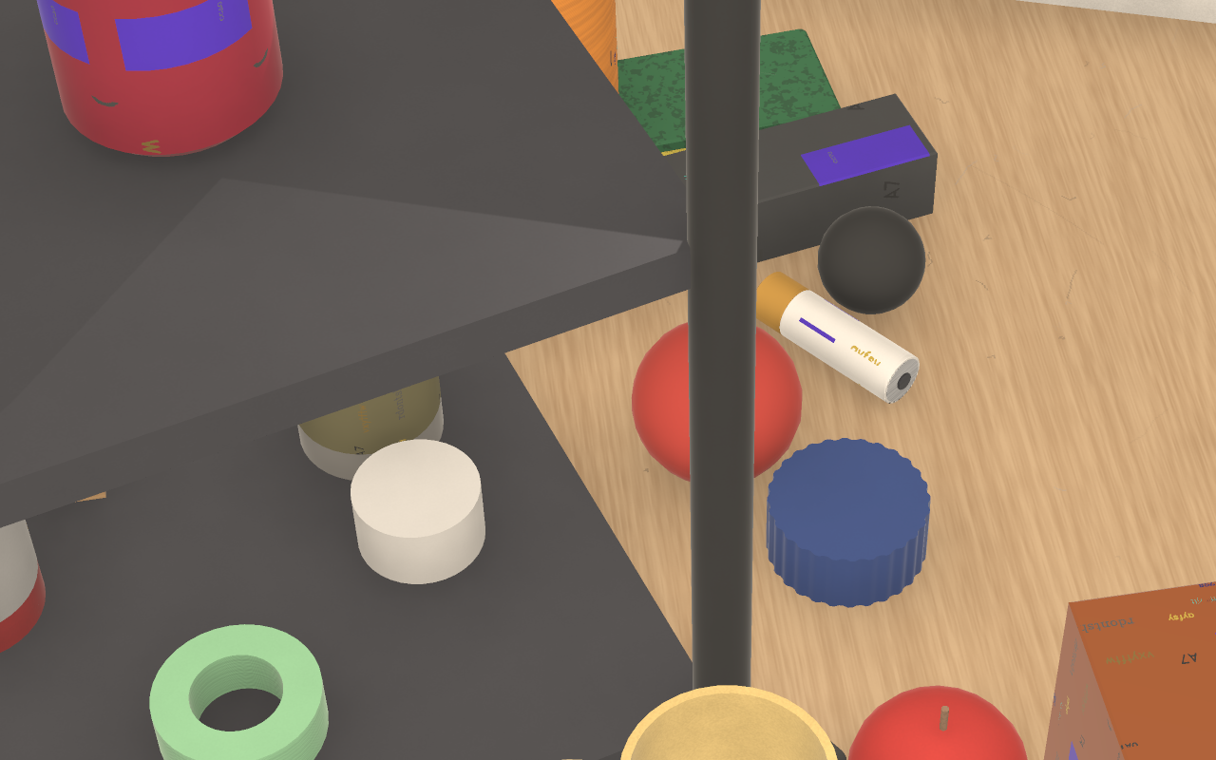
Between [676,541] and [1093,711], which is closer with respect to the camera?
[1093,711]

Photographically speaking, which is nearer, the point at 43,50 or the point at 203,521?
the point at 43,50

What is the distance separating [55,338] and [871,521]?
33.7 cm

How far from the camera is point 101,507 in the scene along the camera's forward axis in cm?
94.9

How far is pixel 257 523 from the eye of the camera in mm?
941

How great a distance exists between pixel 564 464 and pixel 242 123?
255mm

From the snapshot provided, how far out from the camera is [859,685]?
90.2 cm

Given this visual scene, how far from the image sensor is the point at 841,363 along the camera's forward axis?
0.993m

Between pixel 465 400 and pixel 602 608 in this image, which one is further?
pixel 465 400

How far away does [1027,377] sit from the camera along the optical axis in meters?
1.001

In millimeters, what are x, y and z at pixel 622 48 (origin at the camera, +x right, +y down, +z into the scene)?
(7, -148, 1148)

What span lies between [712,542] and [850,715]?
12.7cm

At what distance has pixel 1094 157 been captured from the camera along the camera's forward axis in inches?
42.85

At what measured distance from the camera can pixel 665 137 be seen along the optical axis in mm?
1060

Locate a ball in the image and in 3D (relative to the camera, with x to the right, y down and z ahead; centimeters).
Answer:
(871, 260), at (10.3, -4.6, 99.7)

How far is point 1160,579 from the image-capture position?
93.0 centimetres

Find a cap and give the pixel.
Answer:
(418, 511)

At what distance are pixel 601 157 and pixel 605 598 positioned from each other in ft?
0.732

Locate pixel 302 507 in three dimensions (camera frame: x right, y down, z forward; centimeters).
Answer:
(-11.3, 4.7, 94.6)
